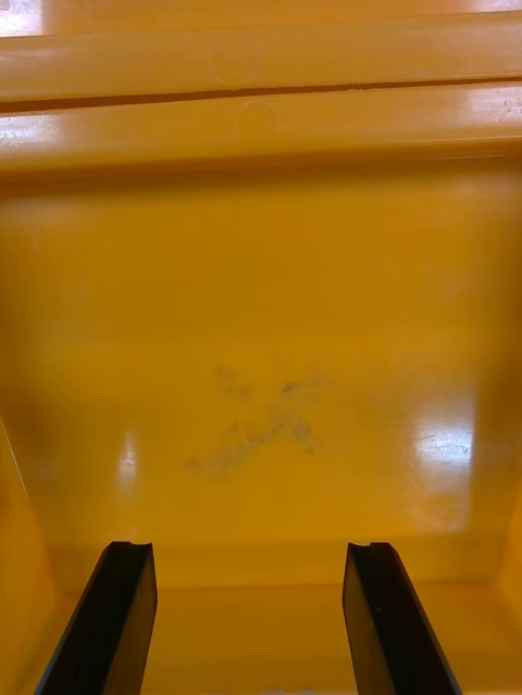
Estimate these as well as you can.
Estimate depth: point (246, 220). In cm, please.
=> Its depth is about 19.4 centimeters.
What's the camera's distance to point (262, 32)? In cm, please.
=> Roughly 11.3 centimeters.
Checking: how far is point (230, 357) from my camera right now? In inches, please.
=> 8.7 inches, roughly.
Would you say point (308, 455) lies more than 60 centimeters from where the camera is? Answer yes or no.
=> no
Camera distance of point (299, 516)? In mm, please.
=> Somewhere near 265 millimeters.
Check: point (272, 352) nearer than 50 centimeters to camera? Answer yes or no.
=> yes
